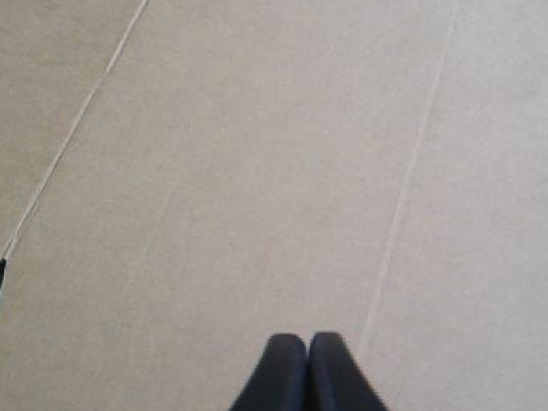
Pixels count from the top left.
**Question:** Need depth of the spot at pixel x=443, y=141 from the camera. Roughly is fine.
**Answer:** 351 mm

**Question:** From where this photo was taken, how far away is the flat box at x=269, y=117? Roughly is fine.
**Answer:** 365 mm

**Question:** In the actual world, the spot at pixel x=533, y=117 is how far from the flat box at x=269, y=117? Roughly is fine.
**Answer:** 142 mm

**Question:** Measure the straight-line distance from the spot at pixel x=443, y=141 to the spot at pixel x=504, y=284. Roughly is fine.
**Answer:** 82 mm

